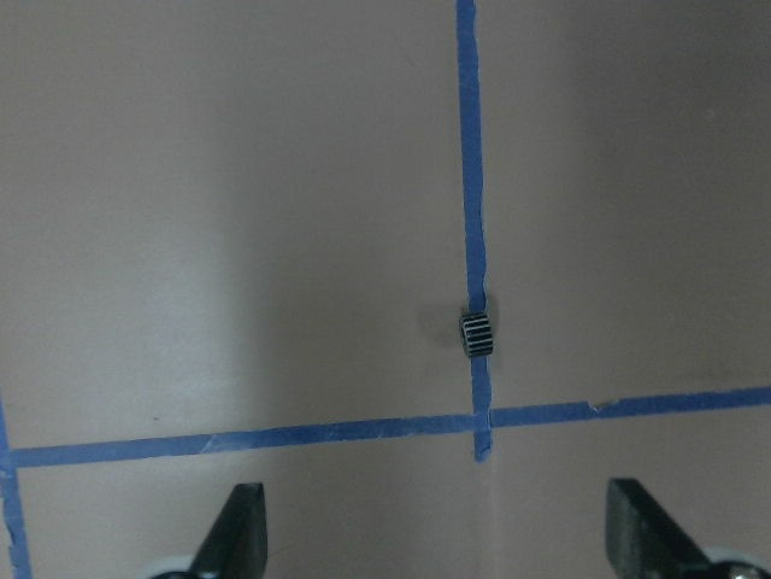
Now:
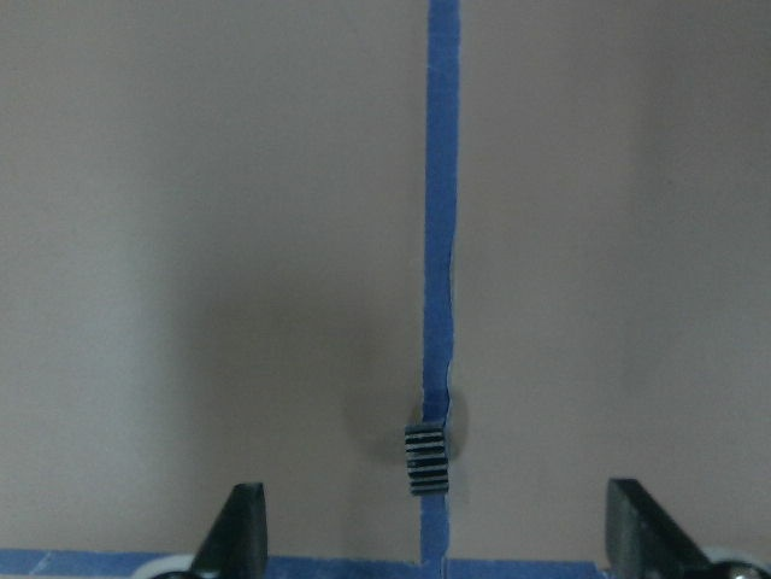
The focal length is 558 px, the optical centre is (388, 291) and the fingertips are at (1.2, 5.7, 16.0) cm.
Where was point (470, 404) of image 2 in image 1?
[501, 302]
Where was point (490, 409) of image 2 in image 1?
[516, 304]
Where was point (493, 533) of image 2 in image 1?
[522, 389]
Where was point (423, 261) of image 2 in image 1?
[462, 209]
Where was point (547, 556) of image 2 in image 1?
[557, 400]
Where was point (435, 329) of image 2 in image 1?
[473, 253]
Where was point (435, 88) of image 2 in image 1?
[463, 97]
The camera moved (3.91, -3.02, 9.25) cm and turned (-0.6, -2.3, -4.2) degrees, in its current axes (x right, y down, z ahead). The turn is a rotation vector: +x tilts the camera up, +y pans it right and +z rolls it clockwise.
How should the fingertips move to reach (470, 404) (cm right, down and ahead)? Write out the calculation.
In image 1: (501, 302)
Lens distortion: small
With the camera's turn undone = (501, 302) rotated by (0.6, 2.3, 4.2) degrees = (524, 305)
Disparity in y = 305 - 404 = -99 px
Pixels from centre = 305 - 291 = 14 px
Depth = (focal length × move down - pixels from centre × move ahead) / disparity = (558 × (-3.02) - 14 × 9.25) / (-99) = (-1685.16 - 129.5) / (-99) = -1814.66 / (-99) = 18.3 cm
Right of the camera = (x - centre x) × depth / focal length = (470 - 388) × 18.3 / 558 = 2.7 cm
Down from the camera = (y - centre y) × depth / focal length = (404 - 291) × 18.3 / 558 = 3.7 cm
Offset = (right, down, depth) - fingertips = (2.7, 3.7, 18.3) - (1.2, 5.7, 16.0) = (1.5, -2.0, 2.3) cm
If I closed now, would that point be between the fingertips? no
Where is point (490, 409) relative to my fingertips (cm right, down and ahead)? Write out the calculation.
In image 1: (516, 304)
Lens distortion: small
With the camera's turn undone = (516, 304) rotated by (0.6, 2.3, 4.2) degrees = (539, 309)
Disparity in y = 309 - 409 = -100 px
Pixels from centre = 309 - 291 = 18 px
Depth = (focal length × move down - pixels from centre × move ahead) / disparity = (558 × (-3.02) - 18 × 9.25) / (-100) = (-1685.16 - 166.5) / (-100) = -1851.66 / (-100) = 18.5 cm
Right of the camera = (x - centre x) × depth / focal length = (490 - 388) × 18.5 / 558 = 3.4 cm
Down from the camera = (y - centre y) × depth / focal length = (409 - 291) × 18.5 / 558 = 3.9 cm
Offset = (right, down, depth) - fingertips = (3.4, 3.9, 18.5) - (1.2, 5.7, 16.0) = (2.2, -1.8, 2.5) cm
If I closed now, would that point be between the fingertips? no
